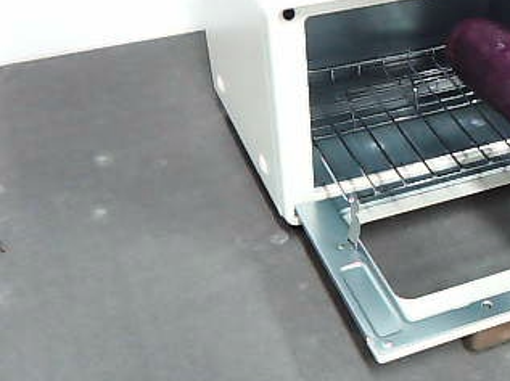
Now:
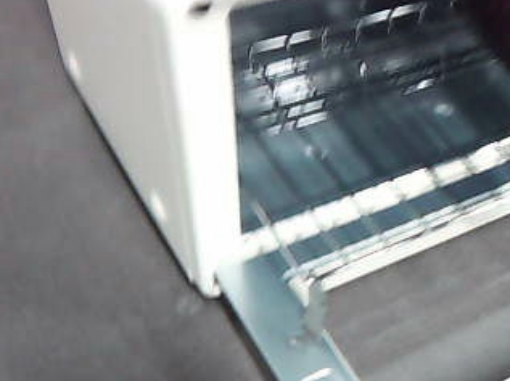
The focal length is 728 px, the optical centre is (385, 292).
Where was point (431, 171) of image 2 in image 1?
[457, 155]
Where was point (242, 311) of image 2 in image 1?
[310, 231]
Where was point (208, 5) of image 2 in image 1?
[292, 14]
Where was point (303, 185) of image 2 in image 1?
[363, 161]
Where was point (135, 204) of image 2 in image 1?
[252, 178]
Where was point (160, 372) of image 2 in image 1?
[256, 275]
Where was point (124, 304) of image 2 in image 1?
[237, 235]
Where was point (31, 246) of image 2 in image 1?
[182, 199]
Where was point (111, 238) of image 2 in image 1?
[234, 197]
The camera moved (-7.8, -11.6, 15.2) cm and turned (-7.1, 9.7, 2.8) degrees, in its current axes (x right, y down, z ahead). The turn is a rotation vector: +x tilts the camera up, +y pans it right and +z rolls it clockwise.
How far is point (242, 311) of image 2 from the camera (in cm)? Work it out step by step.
Match in image 1: (310, 231)
Lens distortion: small
Corrected for the turn = (310, 231) rotated by (7.1, -9.7, -2.8) degrees = (174, 142)
Parallax in y = 142 - 311 = -169 px
Pixels from centre = 142 - 292 = -150 px
Depth = (focal length · move down - pixels from centre · move ahead) / parallax = (728 · (-11.6) - (-150) · 15.2) / (-169) = (-8444.8 - (-2280)) / (-169) = -6164.8 / (-169) = 36.5 cm
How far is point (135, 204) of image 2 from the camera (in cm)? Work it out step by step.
Match in image 1: (252, 178)
Lens distortion: small
Corrected for the turn = (252, 178) rotated by (7.1, -9.7, -2.8) degrees = (105, 85)
Parallax in y = 85 - 204 = -119 px
Pixels from centre = 85 - 292 = -207 px
Depth = (focal length · move down - pixels from centre · move ahead) / parallax = (728 · (-11.6) - (-207) · 15.2) / (-119) = (-8444.8 - (-3146.4)) / (-119) = -5298.4 / (-119) = 44.5 cm
